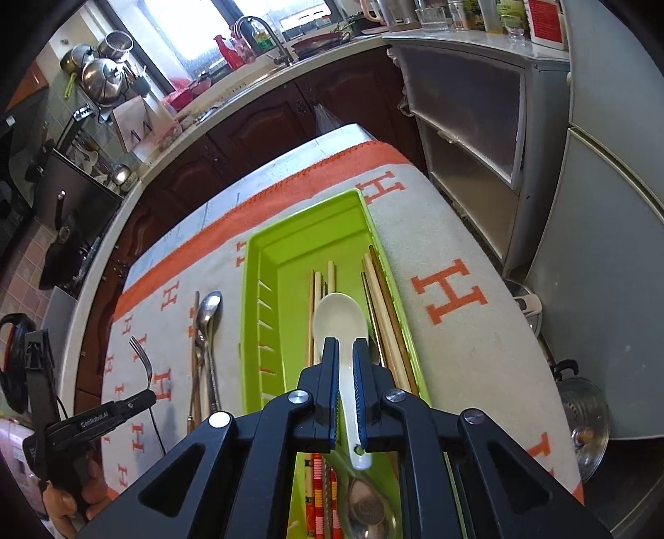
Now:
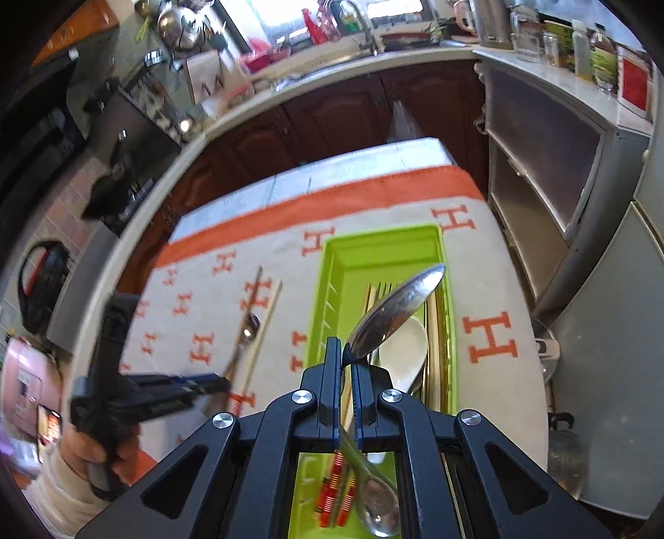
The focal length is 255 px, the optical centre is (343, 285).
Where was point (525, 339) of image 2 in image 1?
[492, 284]
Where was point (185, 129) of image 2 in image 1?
[122, 180]
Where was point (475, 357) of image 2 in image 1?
[437, 317]
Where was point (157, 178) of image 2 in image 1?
[103, 234]
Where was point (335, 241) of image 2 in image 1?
[258, 238]
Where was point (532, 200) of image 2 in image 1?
[471, 165]
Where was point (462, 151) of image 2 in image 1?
[391, 137]
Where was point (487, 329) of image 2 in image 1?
[443, 283]
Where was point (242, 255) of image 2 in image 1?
[184, 284]
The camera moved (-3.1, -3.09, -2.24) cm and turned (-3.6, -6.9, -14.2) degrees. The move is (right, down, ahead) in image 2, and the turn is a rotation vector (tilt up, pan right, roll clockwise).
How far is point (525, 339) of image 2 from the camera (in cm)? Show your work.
In image 1: (492, 284)
Lens distortion: too large to triangulate
Estimated depth: about 18.4 cm
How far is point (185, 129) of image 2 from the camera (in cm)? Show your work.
In image 1: (122, 180)
Lens distortion: too large to triangulate
Estimated depth: about 84.1 cm
